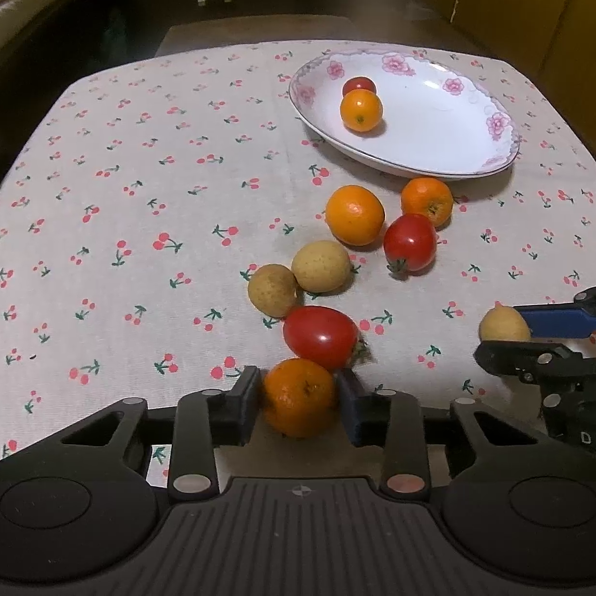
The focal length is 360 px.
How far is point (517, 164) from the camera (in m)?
0.27
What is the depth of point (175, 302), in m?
0.19
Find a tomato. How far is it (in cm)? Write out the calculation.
Pixel: (320, 337)
Edge pixels: (285, 318), (354, 350)
Apparent size = √((354 - 285)² + (350 - 318)²) = 76 px
Real size ≈ 3.5 cm
Depth = focal length × real size / apparent size = 360 × 3.5 / 76 = 16.6 cm
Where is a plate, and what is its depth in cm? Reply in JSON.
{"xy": [447, 126], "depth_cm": 27.2}
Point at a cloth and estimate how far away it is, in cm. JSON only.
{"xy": [107, 256], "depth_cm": 20.2}
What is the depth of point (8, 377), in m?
0.16
